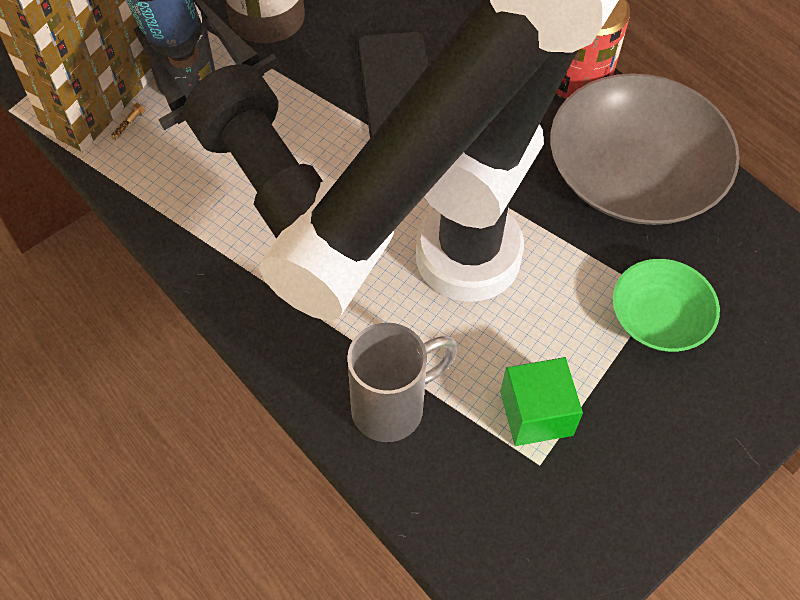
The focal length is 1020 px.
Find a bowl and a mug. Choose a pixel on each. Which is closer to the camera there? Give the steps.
Bowl: at (644, 149), depth ≈ 108.8 cm
Mug: at (392, 369), depth ≈ 93.6 cm
Comparison: 93.6 < 108.8
Closer: mug
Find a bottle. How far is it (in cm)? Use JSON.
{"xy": [170, 28], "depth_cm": 92.5}
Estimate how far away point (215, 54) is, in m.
1.151
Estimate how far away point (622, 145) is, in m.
1.090
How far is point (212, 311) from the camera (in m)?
0.988
